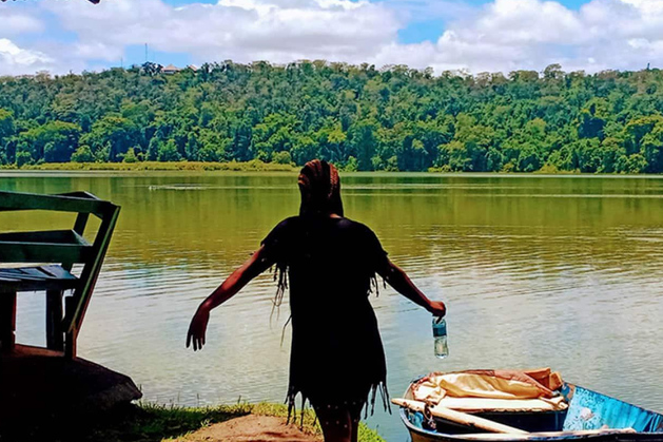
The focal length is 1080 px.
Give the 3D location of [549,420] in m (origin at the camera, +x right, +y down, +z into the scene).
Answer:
(1.65, 1.50, 8.10)

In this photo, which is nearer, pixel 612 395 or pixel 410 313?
pixel 612 395

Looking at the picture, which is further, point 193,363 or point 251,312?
point 251,312

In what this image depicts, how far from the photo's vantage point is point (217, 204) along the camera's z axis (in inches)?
1847

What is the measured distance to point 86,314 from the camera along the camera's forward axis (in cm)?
1509

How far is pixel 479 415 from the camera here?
7.80 metres

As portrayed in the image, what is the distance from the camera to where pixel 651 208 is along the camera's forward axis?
4534 centimetres

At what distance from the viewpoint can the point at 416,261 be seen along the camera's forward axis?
2287cm

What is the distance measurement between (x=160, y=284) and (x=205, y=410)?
10677 millimetres

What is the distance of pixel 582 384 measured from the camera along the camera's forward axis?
37.2ft

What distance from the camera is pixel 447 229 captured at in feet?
105

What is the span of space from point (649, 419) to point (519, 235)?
74.8 ft

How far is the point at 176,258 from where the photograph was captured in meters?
22.8

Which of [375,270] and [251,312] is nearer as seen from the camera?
[375,270]

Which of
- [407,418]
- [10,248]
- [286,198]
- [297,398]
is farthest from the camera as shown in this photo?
[286,198]

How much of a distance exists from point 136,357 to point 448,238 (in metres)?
17.1

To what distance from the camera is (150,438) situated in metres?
6.61

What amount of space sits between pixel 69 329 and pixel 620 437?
140 inches

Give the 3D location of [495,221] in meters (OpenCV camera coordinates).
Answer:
(5.59, 0.00, 36.54)

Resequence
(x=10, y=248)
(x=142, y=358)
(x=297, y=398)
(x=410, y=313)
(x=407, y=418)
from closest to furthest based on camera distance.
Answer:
(x=10, y=248) → (x=407, y=418) → (x=297, y=398) → (x=142, y=358) → (x=410, y=313)

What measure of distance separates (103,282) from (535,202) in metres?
34.7

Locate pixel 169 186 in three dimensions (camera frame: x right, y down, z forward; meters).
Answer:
(-10.98, -2.35, 73.28)

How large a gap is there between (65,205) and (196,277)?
13.0 m
